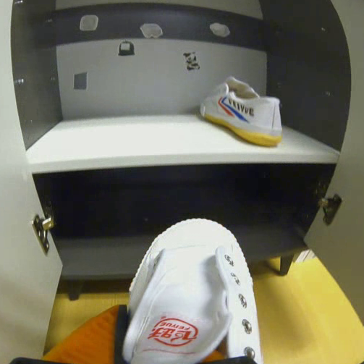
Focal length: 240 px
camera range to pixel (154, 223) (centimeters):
43.1
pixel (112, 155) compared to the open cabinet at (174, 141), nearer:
pixel (112, 155)
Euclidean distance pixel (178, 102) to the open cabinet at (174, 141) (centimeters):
23.7
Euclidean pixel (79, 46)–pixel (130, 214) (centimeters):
42.6
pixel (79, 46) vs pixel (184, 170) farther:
pixel (184, 170)
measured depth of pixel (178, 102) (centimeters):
50.1
